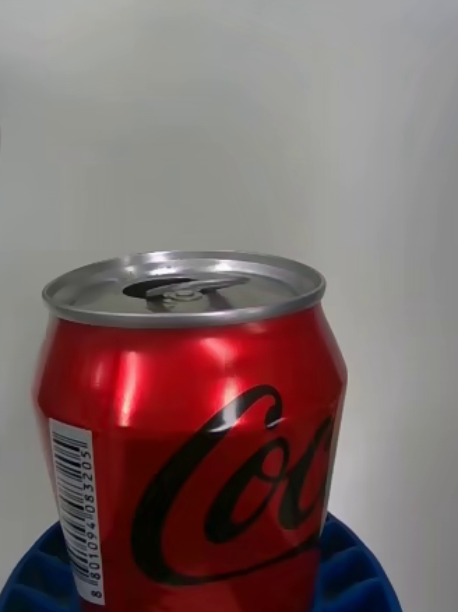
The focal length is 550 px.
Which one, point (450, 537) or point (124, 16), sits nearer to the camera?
point (450, 537)

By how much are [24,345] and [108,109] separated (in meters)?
0.156

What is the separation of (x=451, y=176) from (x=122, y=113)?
20.9cm

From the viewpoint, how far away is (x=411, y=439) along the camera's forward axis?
0.309m

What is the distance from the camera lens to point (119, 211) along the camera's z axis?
0.328 m

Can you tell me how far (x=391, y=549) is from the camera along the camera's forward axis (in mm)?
291

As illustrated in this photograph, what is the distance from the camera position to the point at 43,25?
1.171 ft

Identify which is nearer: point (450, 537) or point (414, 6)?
point (450, 537)

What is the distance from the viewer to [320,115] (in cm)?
35.8

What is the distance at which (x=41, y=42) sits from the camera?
0.353 metres

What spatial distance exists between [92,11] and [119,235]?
0.156 meters

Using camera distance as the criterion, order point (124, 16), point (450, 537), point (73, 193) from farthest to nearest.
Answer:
point (124, 16)
point (73, 193)
point (450, 537)

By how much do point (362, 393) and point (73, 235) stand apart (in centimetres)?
19.1

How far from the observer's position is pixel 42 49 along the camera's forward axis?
0.352 metres

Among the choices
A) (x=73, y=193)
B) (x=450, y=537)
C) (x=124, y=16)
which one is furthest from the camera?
(x=124, y=16)

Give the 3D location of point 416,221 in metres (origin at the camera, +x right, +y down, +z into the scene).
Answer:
(0.114, -0.051, 0.344)

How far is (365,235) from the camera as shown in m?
0.339

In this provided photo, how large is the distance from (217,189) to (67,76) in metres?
0.120

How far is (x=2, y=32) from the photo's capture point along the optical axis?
352 mm

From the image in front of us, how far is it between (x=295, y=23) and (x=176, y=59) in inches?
3.28

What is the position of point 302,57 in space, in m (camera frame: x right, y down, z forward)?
(0.047, -0.160, 0.368)

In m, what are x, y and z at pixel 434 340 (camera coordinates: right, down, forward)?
(0.120, 0.020, 0.325)

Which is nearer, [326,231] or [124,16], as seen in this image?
[326,231]
